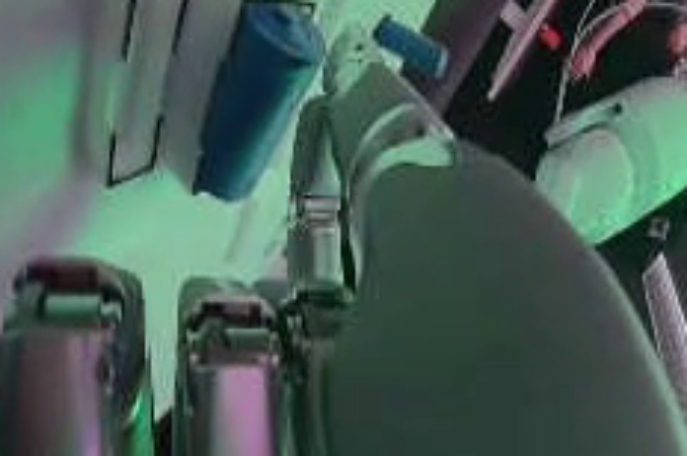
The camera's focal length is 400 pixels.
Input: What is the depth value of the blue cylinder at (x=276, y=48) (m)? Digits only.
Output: 0.113
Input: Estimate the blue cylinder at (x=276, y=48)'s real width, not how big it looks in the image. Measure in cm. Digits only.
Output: 2.7
